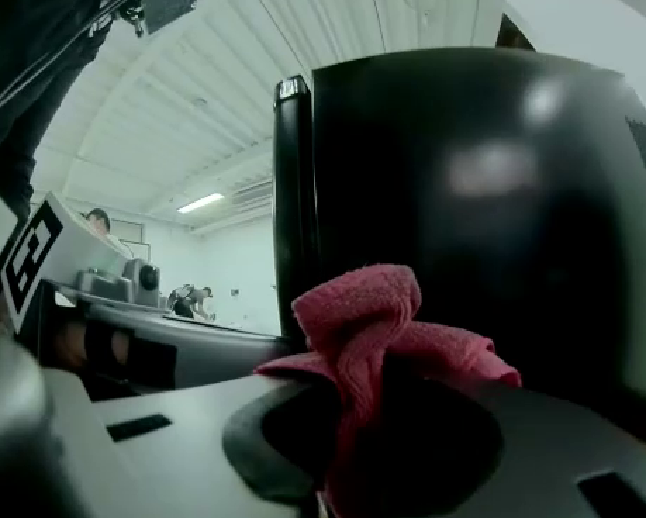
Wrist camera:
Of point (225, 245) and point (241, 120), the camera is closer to point (241, 120).
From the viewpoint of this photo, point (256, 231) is 15.1 ft away.
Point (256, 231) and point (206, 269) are 5.9 ft apart.
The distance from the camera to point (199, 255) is 17.0 ft.
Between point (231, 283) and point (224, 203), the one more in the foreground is point (224, 203).
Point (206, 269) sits 16.9 ft from the camera.
